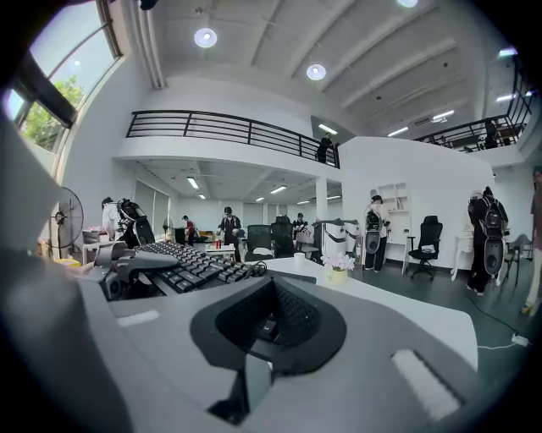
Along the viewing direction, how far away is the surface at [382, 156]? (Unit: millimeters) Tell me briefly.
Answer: In camera coordinates, the surface at [382, 156] has a depth of 2236mm.
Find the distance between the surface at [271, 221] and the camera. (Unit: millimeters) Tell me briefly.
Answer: The range from the camera to the surface at [271, 221] is 6069mm.
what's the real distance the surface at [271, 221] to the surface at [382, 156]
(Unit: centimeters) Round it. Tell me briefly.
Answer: Measured point to point, the surface at [271, 221] and the surface at [382, 156] are 489cm apart.
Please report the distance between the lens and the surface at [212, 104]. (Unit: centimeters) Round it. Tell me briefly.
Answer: From where the picture was taken, the surface at [212, 104] is about 226cm away.
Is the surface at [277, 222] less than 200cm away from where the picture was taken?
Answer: No
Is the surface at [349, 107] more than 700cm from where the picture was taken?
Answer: No
